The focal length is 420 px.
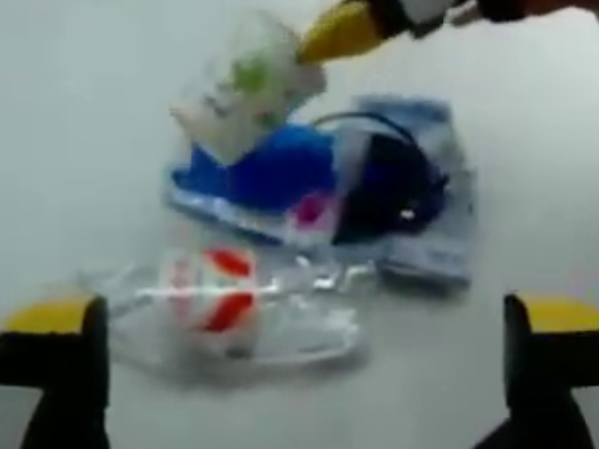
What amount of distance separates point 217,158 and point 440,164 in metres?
0.199

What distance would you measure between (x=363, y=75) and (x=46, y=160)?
14.20 inches

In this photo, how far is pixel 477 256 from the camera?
29.3 cm

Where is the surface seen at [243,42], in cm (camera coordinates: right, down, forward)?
(-3.3, -10.5, 22.6)

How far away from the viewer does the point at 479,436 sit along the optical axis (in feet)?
0.657

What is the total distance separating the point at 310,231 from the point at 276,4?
0.517 metres

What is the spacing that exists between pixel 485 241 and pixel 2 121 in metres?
0.462

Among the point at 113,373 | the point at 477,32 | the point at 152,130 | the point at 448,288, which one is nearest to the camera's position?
the point at 113,373

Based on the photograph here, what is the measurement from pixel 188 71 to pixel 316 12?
0.287 metres

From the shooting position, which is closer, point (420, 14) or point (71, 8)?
point (420, 14)

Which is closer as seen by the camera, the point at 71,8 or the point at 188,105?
the point at 188,105

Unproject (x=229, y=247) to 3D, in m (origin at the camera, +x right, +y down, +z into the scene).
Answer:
(-0.047, 0.016, 0.281)

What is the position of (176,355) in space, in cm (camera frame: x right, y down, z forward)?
(-6.4, 7.2, 20.9)

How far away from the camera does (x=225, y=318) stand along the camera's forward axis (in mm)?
195

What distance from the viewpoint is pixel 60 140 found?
0.334 m

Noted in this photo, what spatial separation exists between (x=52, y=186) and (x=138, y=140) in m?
0.090

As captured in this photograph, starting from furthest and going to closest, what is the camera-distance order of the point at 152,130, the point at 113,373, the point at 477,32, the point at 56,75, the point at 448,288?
the point at 477,32 → the point at 56,75 → the point at 152,130 → the point at 448,288 → the point at 113,373

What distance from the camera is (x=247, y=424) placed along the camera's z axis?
201 mm

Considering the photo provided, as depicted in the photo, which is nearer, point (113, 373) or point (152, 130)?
point (113, 373)

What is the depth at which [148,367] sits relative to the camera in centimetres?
21.5

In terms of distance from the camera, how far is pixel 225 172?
0.903 feet

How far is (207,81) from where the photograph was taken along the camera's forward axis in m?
0.234

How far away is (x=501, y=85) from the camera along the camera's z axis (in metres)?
0.497
